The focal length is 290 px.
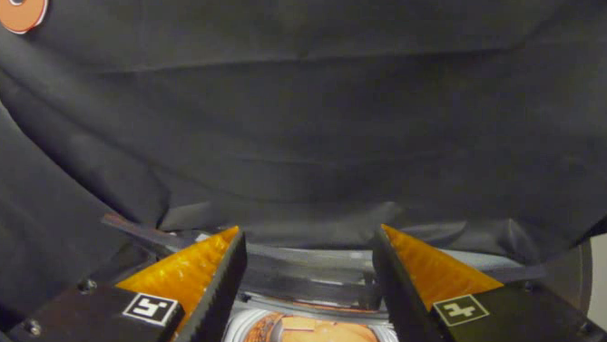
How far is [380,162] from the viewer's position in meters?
0.63

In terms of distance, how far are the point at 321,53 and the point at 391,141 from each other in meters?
0.26

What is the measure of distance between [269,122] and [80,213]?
0.82 meters

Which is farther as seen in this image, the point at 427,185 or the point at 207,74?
the point at 427,185

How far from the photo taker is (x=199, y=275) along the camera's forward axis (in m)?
0.11

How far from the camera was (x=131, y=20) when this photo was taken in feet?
1.10

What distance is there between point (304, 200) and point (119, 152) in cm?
58.6

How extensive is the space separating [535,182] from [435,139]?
0.46m

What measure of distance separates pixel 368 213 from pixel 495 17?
768 mm

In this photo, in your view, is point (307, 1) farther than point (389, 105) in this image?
No

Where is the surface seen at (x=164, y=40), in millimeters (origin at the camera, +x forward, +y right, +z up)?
(371, -220, 219)

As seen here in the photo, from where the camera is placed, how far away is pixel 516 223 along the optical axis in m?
0.83

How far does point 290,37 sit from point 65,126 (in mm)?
740

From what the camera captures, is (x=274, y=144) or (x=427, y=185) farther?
(x=427, y=185)

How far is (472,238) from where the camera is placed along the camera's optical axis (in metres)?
0.93

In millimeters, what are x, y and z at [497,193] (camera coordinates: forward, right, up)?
(725, 564, -107)

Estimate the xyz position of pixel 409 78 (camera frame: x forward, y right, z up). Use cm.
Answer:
(39.0, 15.7, 15.2)

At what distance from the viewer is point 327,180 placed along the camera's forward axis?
0.74 metres

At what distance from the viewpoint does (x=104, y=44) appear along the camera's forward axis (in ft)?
1.26

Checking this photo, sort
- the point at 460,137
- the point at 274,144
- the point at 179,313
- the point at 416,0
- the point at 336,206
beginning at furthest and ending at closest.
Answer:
the point at 336,206 > the point at 274,144 > the point at 460,137 > the point at 416,0 > the point at 179,313

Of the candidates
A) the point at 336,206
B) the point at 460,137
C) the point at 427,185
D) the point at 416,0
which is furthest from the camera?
the point at 336,206

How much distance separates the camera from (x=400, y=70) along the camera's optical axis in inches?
14.90

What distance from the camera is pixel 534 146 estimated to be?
0.51 metres
